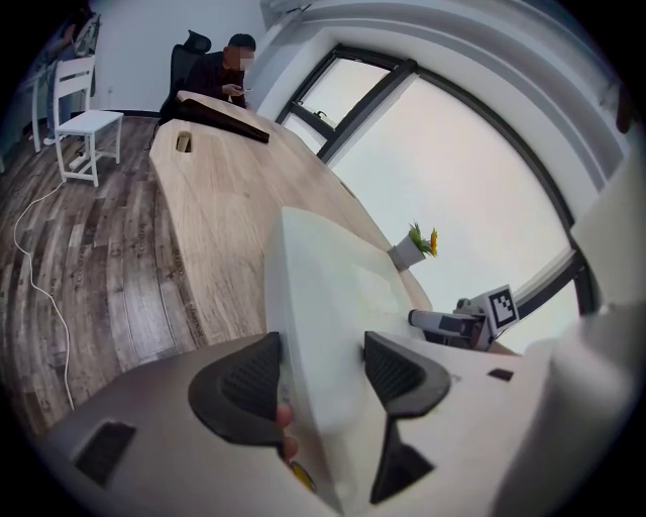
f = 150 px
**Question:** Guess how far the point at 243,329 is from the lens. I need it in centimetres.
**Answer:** around 12.3 centimetres

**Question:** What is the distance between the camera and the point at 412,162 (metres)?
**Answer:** around 0.830 metres

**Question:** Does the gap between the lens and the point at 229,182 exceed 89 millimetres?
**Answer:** yes

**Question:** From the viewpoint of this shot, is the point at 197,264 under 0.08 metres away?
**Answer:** no

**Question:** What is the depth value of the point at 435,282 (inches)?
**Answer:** around 34.2 inches

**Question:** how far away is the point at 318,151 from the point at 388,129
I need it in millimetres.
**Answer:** around 568 millimetres

